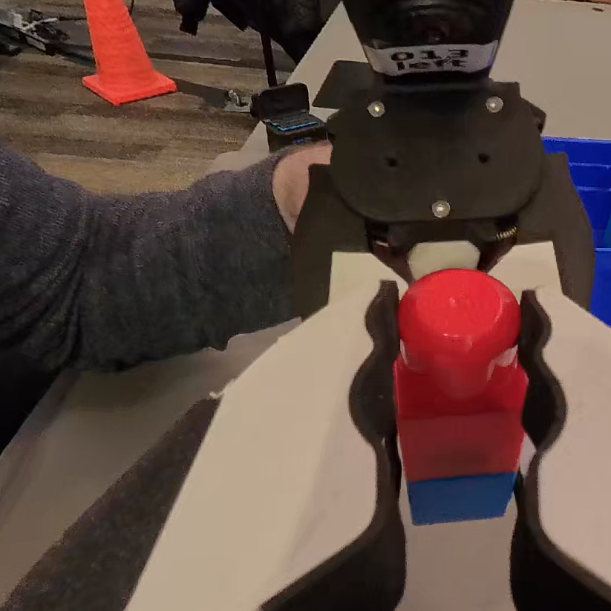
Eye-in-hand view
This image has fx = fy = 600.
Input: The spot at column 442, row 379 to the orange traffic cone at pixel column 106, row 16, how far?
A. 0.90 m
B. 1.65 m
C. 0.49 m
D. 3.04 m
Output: D.
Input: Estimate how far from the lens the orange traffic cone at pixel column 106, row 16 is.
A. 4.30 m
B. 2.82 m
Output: B.
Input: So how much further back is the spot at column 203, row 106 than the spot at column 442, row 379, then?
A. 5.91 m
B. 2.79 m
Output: B.
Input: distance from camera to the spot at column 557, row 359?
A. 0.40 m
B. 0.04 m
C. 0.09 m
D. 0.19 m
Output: C.
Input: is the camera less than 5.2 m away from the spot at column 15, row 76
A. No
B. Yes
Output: B.
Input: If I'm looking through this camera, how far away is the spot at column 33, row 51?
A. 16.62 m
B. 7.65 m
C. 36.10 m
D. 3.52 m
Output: D.
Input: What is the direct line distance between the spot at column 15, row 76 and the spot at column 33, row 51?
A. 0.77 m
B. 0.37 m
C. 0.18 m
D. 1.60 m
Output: B.
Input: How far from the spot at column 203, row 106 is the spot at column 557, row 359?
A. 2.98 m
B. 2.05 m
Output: A.
